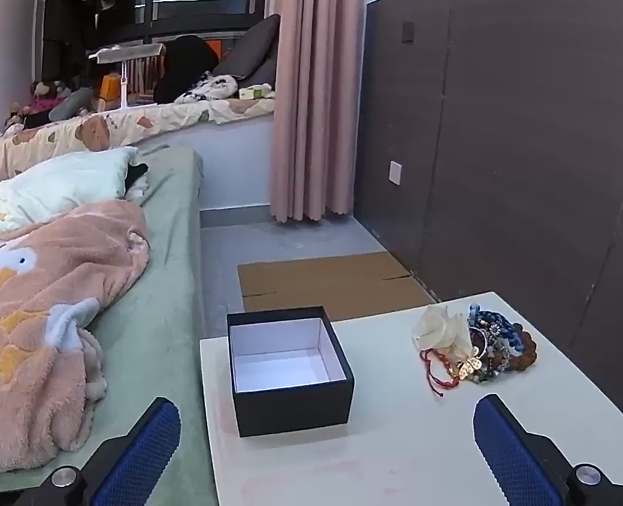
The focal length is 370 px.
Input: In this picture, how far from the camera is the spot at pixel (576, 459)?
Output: about 26.2cm
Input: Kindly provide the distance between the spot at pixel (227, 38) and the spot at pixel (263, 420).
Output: about 274.1cm
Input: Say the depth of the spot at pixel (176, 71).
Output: about 179.6cm
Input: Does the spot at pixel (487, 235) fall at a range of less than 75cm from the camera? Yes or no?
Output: no
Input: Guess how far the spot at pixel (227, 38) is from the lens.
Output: about 233.5cm
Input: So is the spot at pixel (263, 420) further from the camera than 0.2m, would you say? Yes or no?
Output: yes
